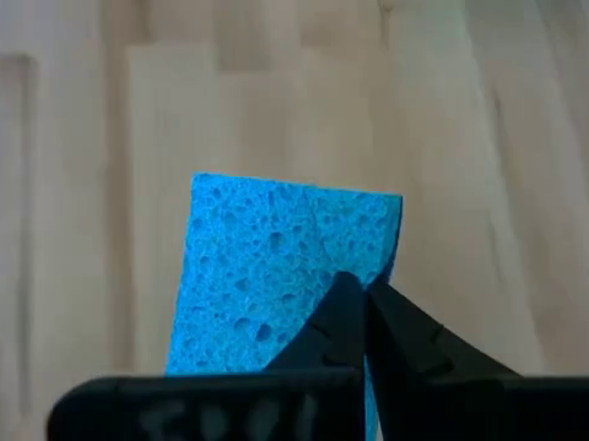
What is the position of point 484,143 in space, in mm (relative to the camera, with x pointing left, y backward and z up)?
(-100, -201, 40)

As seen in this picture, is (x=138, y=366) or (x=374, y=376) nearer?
(x=374, y=376)

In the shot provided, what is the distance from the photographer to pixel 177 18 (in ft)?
0.71

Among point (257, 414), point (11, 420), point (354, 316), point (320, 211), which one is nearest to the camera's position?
point (257, 414)

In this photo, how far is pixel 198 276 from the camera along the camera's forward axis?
11.3cm

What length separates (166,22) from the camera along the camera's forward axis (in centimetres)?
21.6

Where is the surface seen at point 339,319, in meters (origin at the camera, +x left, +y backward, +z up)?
(-0.009, -0.077, -0.019)

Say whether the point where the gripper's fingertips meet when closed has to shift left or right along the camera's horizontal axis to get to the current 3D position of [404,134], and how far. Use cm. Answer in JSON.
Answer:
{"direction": "right", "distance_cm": 3.7}

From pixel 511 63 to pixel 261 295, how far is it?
0.651 ft

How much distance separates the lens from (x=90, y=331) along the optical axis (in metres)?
0.18

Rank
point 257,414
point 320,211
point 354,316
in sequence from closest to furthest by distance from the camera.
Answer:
point 257,414 → point 354,316 → point 320,211

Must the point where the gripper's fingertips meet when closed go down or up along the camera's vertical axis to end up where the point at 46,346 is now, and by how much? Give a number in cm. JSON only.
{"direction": "down", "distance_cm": 3.5}

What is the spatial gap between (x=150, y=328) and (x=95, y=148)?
0.09m

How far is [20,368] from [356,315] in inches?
6.72

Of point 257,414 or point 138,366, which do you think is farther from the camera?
point 138,366

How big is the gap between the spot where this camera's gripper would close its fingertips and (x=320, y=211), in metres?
0.03

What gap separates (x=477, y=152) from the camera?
200mm

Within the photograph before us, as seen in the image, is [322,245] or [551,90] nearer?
[322,245]

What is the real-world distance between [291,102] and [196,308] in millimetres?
130

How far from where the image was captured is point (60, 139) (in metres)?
0.20

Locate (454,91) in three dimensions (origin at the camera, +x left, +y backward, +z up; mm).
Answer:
(-87, -208, 70)

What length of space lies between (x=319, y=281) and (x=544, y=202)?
0.15 metres

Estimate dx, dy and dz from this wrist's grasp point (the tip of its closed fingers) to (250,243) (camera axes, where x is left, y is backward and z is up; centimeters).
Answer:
(3.2, -0.3, 1.4)

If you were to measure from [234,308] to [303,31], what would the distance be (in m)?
0.17

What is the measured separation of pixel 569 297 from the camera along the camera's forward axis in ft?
0.60

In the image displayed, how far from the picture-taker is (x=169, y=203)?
195 millimetres

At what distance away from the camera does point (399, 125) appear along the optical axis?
0.20 metres
